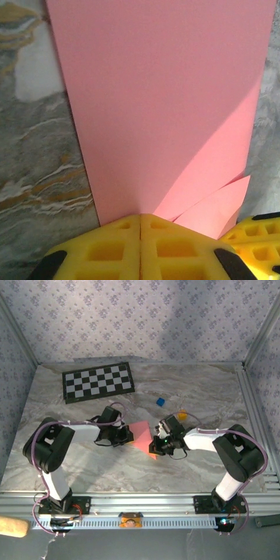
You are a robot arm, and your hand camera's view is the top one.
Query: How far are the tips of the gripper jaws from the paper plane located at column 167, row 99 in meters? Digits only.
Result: 0.052
